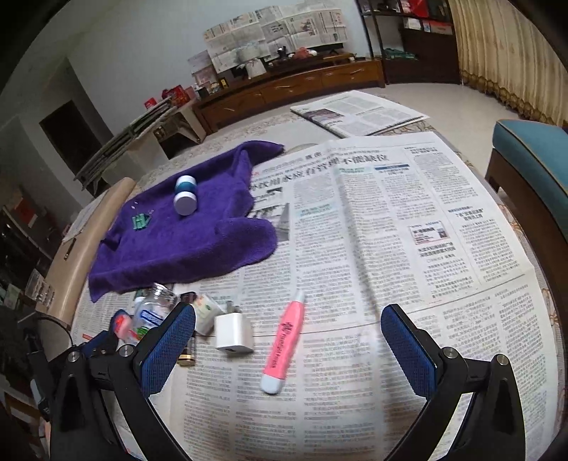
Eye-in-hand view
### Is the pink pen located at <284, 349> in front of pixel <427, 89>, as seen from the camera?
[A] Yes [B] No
[A] Yes

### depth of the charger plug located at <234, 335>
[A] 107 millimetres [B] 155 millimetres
[B] 155 millimetres

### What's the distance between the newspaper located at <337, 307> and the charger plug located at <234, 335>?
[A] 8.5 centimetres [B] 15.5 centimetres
[A] 8.5 centimetres

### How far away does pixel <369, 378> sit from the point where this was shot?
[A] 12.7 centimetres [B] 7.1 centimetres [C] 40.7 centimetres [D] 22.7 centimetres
[A] 12.7 centimetres

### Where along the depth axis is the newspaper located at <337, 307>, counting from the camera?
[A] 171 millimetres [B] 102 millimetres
[A] 171 millimetres

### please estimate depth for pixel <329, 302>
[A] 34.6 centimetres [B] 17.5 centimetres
[B] 17.5 centimetres

